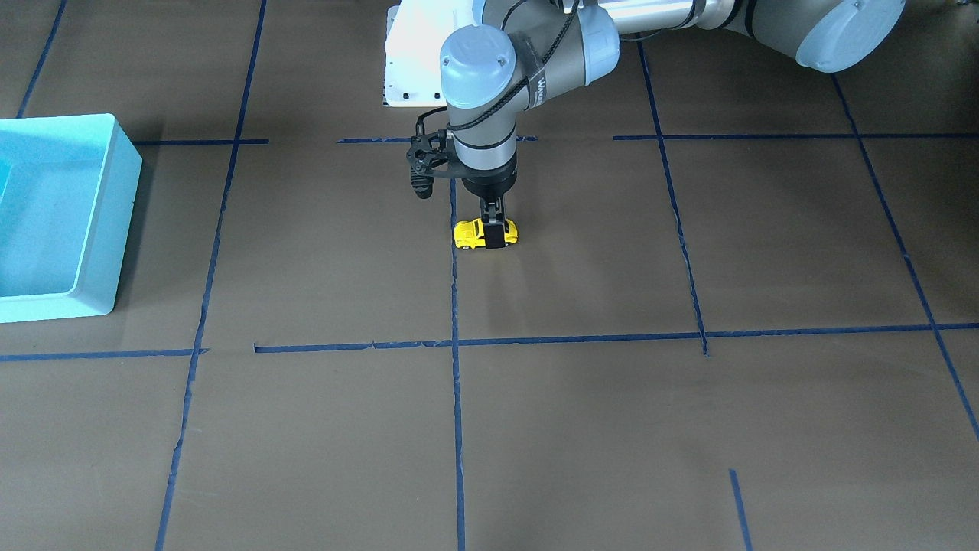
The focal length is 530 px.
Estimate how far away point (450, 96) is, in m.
0.54
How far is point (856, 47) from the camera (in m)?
0.67
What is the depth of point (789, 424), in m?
0.81
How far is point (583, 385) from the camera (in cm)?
81.4
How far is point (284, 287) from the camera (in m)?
0.86
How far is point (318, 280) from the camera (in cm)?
86.8
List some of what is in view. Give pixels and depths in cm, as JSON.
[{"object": "turquoise plastic storage bin", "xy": [69, 184], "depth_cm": 91.8}]
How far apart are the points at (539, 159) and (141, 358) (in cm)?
73.5
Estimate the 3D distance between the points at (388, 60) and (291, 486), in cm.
79.6
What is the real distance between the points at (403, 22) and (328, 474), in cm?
79.8
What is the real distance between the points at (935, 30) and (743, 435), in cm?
108.6
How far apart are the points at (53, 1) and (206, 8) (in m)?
0.30
